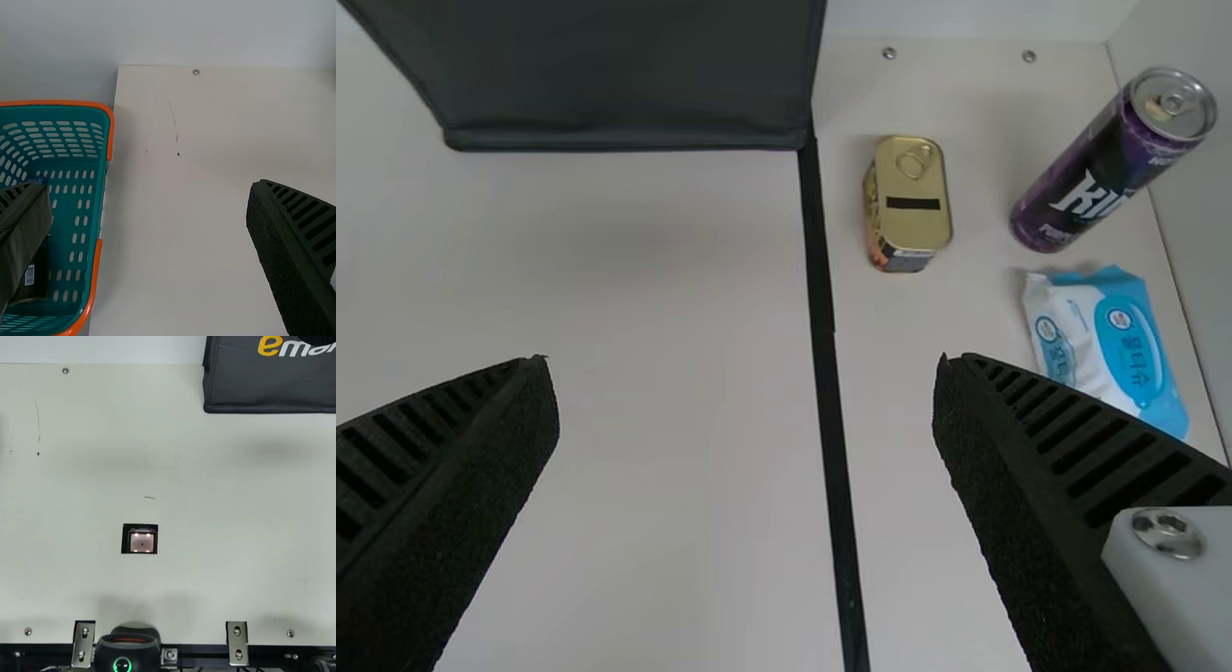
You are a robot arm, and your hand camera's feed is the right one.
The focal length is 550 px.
Find the true width of the purple metal can seen at (1099, 182). Round it. Write numbers in words.
Answer: Five centimetres.
